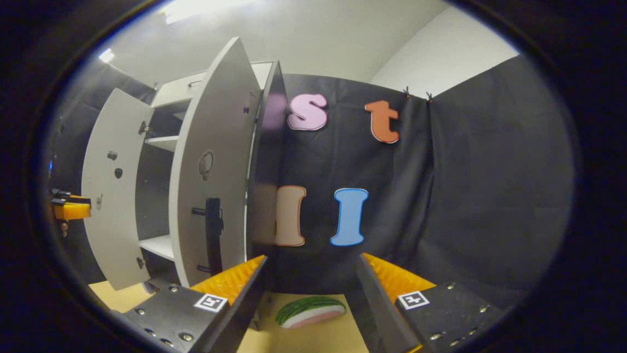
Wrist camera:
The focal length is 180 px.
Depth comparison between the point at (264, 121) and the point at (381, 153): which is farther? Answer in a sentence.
Of the pair the point at (264, 121) and the point at (381, 153), the one farther out is the point at (381, 153).

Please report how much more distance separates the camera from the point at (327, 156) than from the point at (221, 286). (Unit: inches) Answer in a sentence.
Seen from the camera, the point at (327, 156) lies further off than the point at (221, 286) by about 27.7 inches.

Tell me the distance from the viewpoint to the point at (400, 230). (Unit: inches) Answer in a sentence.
The z-distance from the camera to the point at (400, 230) is 29.7 inches.

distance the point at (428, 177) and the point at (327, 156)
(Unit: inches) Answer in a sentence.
As the crow flies, the point at (428, 177) to the point at (327, 156) is 21.3 inches.

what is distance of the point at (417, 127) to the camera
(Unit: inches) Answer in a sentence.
Seen from the camera, the point at (417, 127) lies at a depth of 32.2 inches.

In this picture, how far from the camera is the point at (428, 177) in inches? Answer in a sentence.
The point at (428, 177) has a depth from the camera of 30.6 inches.

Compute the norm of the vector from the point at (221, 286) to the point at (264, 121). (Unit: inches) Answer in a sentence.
The Euclidean distance from the point at (221, 286) to the point at (264, 121) measures 17.6 inches.

